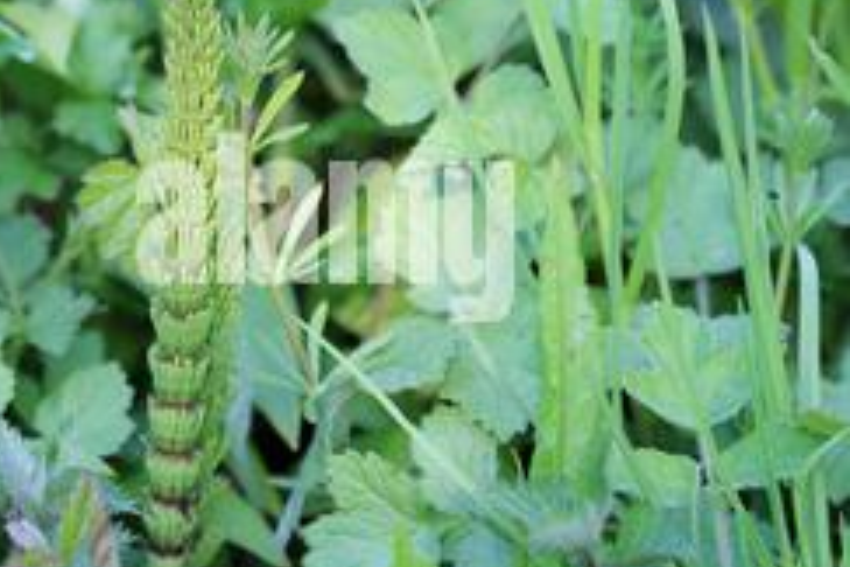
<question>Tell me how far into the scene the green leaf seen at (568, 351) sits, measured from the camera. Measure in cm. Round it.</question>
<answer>106 centimetres</answer>
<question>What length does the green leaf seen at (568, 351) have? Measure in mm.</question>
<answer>94 millimetres</answer>
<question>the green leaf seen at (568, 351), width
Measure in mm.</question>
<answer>16 millimetres</answer>
